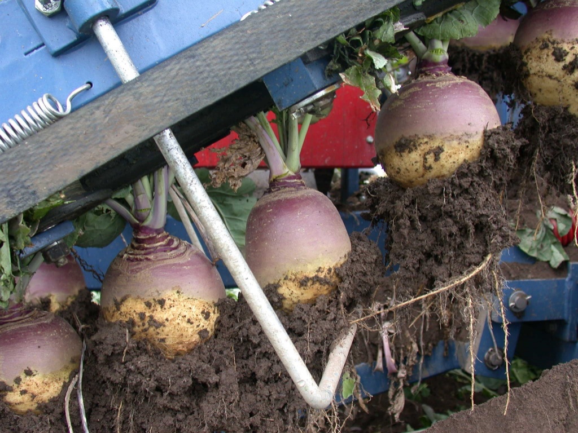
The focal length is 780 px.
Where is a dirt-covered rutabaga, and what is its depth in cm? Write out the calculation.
Pixel: (293, 222)
Edge pixels: (278, 114), (306, 303)
Span in pixels = √((306 - 278)² + (303 - 114)²) = 191 px
Physical span ≈ 19.0 cm
Distance from the camera = focal length · physical span / span in pixels = 780 · 19.0 / 191 = 77.6 cm
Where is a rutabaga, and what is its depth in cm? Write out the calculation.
Pixel: (161, 278)
Edge pixels: (137, 182), (180, 354)
Span in pixels = √((180 - 137)² + (354 - 182)²) = 177 px
Physical span ≈ 17.3 cm
Distance from the camera = focal length · physical span / span in pixels = 780 · 17.3 / 177 = 76.2 cm
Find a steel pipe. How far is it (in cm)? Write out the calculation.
Pixel: (231, 248)
Edge pixels: (92, 26), (329, 404)
Span in pixels = √((329 - 92)² + (404 - 26)²) = 446 px
Physical span ≈ 37.2 cm
Distance from the camera = focal length · physical span / span in pixels = 780 · 37.2 / 446 = 65.1 cm
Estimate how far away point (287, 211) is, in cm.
77.6
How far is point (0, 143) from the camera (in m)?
0.616
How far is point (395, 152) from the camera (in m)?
0.800
